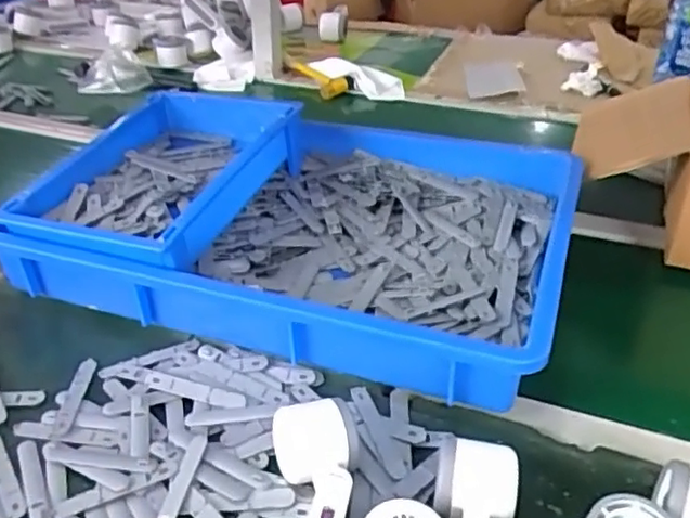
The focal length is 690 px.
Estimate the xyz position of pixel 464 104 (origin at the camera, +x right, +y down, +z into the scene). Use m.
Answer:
(0.215, -0.280, 1.259)

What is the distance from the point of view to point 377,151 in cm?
88.3

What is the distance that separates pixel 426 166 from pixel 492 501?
0.471 m

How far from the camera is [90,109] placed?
1249mm

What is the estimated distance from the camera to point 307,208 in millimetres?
813

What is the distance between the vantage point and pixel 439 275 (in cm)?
71.5

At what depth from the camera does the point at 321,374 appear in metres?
0.629

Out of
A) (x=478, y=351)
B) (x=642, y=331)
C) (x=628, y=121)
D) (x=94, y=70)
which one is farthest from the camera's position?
(x=94, y=70)

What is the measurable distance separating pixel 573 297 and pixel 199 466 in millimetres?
481

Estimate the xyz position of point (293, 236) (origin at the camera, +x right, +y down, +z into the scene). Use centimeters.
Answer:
(-5.9, -2.5, 78.1)

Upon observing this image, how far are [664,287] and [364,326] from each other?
420 millimetres

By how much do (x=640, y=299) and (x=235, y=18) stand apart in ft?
3.361

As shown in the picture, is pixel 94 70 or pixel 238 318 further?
pixel 94 70

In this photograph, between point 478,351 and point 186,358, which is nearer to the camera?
point 478,351

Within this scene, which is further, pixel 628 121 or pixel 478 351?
pixel 628 121

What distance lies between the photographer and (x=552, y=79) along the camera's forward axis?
1.322m

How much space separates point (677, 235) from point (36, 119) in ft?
3.309

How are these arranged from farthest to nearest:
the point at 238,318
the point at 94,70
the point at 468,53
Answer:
the point at 468,53 > the point at 94,70 > the point at 238,318

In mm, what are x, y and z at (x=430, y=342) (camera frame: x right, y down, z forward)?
(66, 65, 545)

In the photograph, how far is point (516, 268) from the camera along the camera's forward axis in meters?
0.705

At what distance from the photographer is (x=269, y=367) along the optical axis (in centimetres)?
63.9

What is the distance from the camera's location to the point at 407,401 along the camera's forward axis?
2.036 feet

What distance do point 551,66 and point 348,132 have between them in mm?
638
